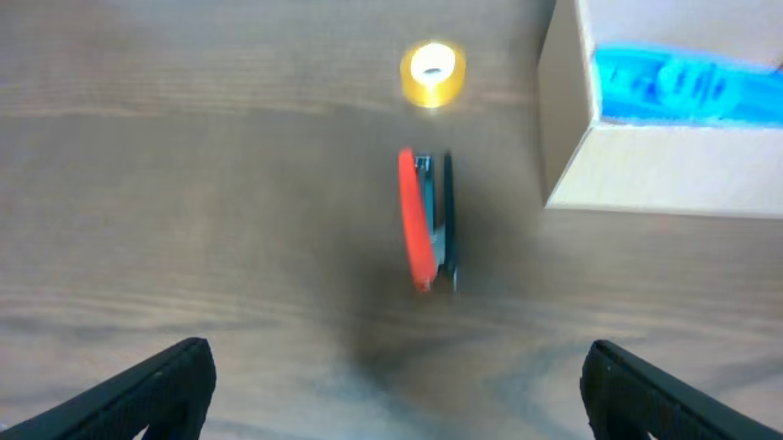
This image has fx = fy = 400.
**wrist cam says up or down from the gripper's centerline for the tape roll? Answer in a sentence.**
It's up.

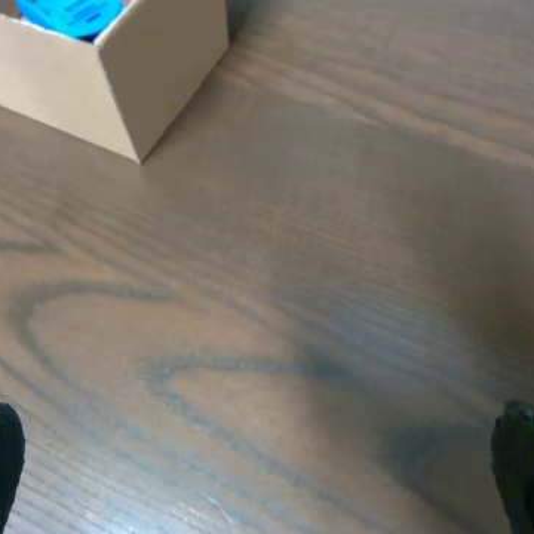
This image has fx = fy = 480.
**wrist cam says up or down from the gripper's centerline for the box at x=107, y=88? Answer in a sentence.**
It's up.

